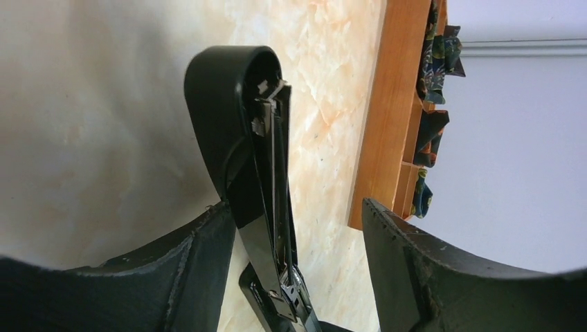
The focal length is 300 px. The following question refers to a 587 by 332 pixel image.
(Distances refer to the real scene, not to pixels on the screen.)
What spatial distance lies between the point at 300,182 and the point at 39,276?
0.653ft

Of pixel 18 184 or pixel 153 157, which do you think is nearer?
pixel 18 184

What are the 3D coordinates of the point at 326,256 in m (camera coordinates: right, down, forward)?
(0.030, 0.096, 0.318)

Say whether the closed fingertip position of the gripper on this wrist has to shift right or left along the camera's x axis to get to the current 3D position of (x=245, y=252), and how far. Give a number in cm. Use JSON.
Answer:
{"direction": "left", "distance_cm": 3.3}

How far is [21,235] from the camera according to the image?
0.285 feet

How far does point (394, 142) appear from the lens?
0.342 metres

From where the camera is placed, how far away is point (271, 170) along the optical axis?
0.352 ft

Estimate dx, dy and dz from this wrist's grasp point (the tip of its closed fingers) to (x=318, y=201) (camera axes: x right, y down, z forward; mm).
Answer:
(19, 13, 124)

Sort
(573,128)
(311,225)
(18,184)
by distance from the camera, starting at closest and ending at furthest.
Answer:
(18,184) < (311,225) < (573,128)

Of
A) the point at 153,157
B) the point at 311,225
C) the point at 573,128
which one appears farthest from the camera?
the point at 573,128

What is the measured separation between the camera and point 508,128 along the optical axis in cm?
70.5

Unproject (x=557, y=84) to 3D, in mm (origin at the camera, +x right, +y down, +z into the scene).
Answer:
(581, -184, 662)

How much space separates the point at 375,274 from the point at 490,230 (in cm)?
74.8

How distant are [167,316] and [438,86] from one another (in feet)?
1.274

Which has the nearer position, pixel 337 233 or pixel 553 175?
pixel 337 233

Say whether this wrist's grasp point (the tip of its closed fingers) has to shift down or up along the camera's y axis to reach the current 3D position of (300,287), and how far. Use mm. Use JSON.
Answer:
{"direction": "down", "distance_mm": 61}

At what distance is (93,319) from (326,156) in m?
0.234

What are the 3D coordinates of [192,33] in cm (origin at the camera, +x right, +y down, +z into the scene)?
(-4.5, -5.7, 12.6)

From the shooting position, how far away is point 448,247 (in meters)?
0.088

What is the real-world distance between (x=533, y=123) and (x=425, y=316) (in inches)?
31.64

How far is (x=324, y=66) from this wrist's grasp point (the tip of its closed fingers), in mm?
135

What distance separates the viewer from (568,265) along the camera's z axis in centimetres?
64.9

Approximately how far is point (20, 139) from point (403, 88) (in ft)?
1.095

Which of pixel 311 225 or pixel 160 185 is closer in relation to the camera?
pixel 160 185

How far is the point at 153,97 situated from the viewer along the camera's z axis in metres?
0.116

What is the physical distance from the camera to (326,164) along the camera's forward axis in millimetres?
276

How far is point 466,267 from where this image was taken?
0.066m
